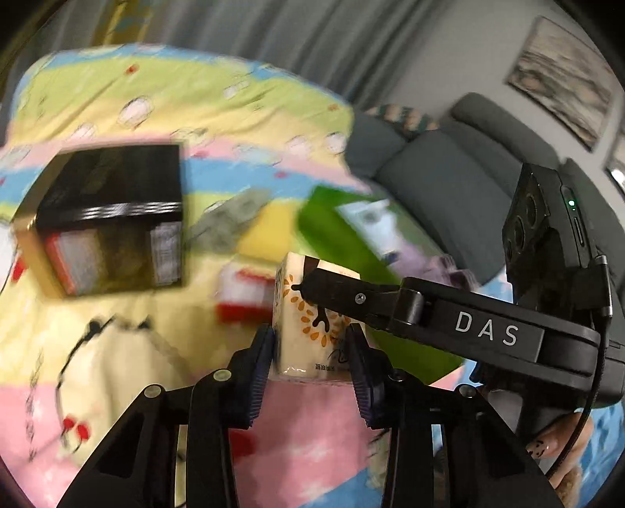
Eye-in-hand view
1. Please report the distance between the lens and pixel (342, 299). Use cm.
11.4 cm.
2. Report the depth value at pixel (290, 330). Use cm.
11.9 cm.
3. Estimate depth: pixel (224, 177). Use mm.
360 mm.
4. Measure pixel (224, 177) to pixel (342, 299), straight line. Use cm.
33.4 cm.
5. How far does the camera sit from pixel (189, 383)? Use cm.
15.0 cm.
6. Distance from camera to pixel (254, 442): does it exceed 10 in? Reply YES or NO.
NO.
